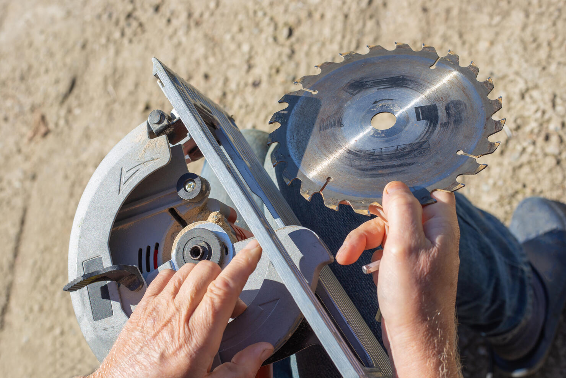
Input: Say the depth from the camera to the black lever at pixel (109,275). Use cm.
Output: 39.4 cm or so.
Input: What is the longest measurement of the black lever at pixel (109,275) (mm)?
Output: About 60 mm.
